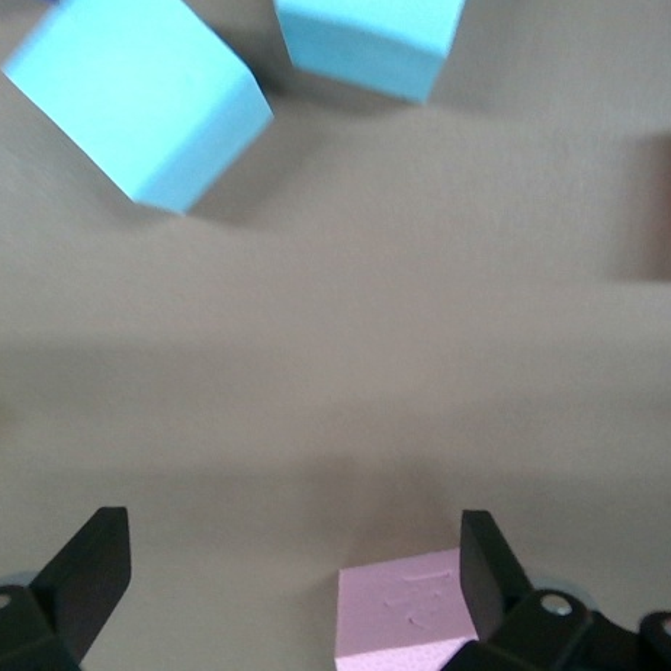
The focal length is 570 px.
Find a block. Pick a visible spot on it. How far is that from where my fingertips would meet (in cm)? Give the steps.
Where the fingertips would meet: pixel (294, 541), depth ≈ 16.4 cm
Block: pixel (124, 67), depth ≈ 18.6 cm
Ahead = object depth − fingertip depth = 18.6 − 16.4 = 2.2 cm
Right of the fingertips ≈ -5.8 cm
Down from the fingertips ≈ -14.9 cm
Total distance = √(ahead² + right² + down²) = √(2.2² + (-5.8)² + (-14.9)²) = 16.1 cm
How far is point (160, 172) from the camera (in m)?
0.194
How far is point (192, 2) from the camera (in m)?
0.238
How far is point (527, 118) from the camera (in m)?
0.239
